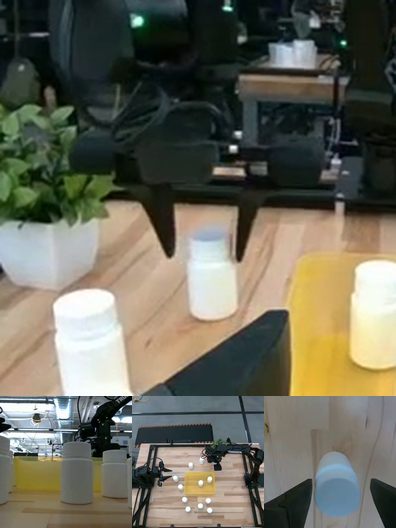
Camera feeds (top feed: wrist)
- Quick one: depth of the spot at pixel [372, 225]?
(a) 9.5 inches
(b) 45.6 inches
(c) 27.1 inches
(d) 16.1 inches
- c
- What's the depth to the spot at pixel [67, 212]?
(a) 9.6 inches
(b) 21.0 inches
- b
- Work out how far the spot at pixel [0, 247] is from the spot at pixel [19, 140].
(a) 6.2 inches
(b) 3.9 inches
(c) 9.9 inches
(d) 15.8 inches
- b
